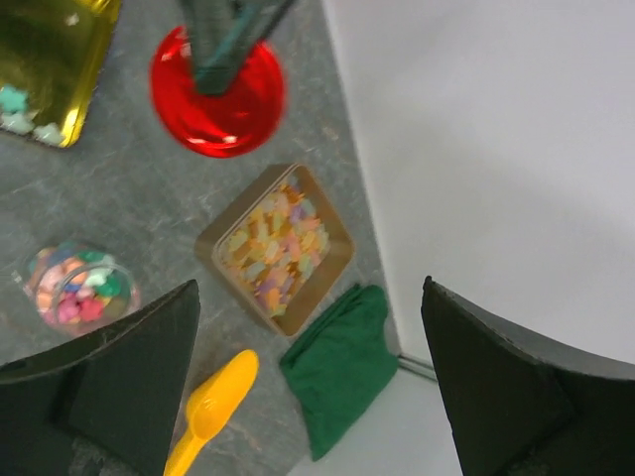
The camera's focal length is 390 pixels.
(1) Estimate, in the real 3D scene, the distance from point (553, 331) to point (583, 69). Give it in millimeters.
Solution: 378
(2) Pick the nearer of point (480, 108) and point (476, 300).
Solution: point (480, 108)
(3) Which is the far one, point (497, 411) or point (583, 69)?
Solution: point (583, 69)
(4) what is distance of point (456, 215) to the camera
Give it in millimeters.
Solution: 620
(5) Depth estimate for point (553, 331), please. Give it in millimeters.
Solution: 595
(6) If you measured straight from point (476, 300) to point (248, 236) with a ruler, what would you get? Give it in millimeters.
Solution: 410
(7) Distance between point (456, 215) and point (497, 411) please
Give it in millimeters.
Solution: 566
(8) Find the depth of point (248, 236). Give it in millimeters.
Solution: 525
